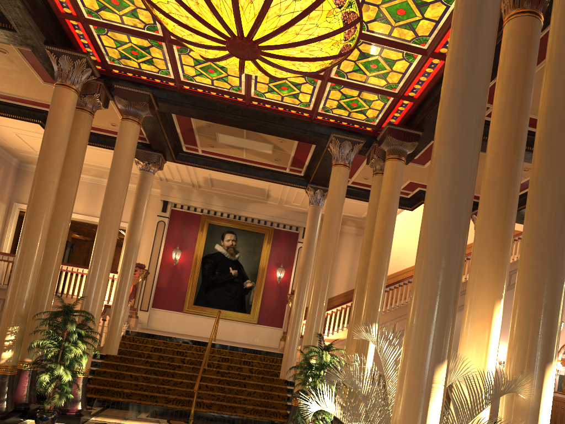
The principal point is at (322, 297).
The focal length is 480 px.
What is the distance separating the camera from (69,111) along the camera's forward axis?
7669 mm

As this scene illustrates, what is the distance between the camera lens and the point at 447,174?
136 inches

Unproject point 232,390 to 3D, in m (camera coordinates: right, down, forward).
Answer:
(-2.00, 2.14, 11.03)

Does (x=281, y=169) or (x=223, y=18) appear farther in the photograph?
(x=281, y=169)

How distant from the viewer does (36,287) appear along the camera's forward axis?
8128 millimetres

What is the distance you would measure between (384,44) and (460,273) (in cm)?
458

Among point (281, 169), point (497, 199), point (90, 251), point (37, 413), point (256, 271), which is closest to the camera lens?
point (497, 199)

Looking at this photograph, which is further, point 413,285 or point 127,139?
point 127,139

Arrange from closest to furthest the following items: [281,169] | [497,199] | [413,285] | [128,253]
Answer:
[413,285]
[497,199]
[128,253]
[281,169]

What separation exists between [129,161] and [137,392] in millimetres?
4728

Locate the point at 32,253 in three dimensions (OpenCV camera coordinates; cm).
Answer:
(-445, -68, 740)

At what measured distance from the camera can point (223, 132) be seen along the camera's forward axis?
10.6 m

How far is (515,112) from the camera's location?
4.46m

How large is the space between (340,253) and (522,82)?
13182 millimetres

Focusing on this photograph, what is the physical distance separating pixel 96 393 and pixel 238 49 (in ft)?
24.1

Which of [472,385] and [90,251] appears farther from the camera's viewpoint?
[90,251]

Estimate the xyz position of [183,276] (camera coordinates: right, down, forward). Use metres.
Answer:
(-4.69, -0.73, 16.42)

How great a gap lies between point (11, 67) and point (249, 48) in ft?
19.3

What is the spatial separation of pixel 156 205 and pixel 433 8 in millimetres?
12926

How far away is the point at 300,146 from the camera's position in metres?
10.7

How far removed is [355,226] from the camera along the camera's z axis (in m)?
17.5

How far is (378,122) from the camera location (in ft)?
29.3

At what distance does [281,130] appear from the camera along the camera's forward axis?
929 centimetres
